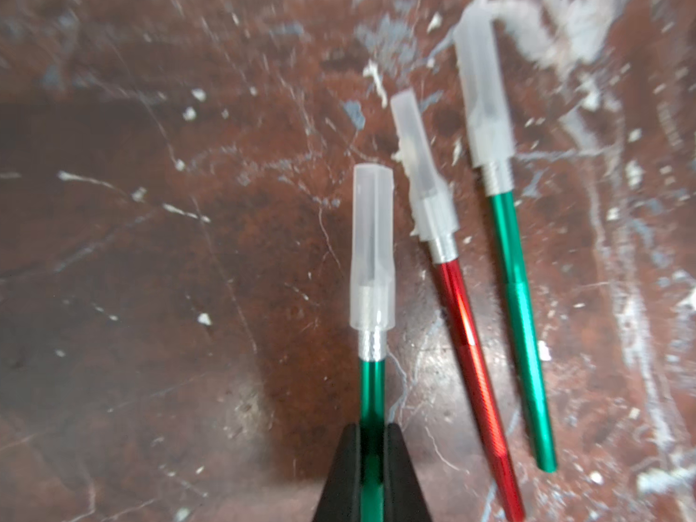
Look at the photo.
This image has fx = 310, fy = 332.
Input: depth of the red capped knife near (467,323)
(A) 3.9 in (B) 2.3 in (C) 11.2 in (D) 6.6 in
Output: A
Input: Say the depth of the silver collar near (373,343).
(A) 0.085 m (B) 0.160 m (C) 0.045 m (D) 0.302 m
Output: A
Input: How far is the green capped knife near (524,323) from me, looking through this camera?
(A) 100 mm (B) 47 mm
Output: A
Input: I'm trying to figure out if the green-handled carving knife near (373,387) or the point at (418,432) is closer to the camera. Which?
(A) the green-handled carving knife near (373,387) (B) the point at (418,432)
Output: A
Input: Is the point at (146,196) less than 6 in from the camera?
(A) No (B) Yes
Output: B
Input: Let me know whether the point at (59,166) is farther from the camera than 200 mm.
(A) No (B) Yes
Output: A
